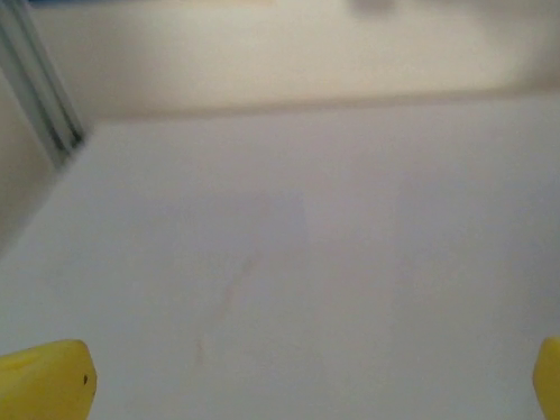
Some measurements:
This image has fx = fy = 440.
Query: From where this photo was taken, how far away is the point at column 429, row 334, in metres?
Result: The z-distance from the camera to the point at column 429, row 334 is 0.26 metres.
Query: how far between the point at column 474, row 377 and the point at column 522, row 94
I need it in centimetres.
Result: From the point at column 474, row 377 to the point at column 522, row 94 it is 34 centimetres.
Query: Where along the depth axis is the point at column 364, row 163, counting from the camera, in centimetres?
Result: The point at column 364, row 163 appears at a camera distance of 39 centimetres.
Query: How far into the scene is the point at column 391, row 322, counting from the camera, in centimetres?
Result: Seen from the camera, the point at column 391, row 322 lies at a depth of 26 centimetres.
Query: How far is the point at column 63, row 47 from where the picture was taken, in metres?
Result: The distance from the camera to the point at column 63, row 47 is 0.47 metres.
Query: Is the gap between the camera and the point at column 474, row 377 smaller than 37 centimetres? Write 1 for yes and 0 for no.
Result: 1
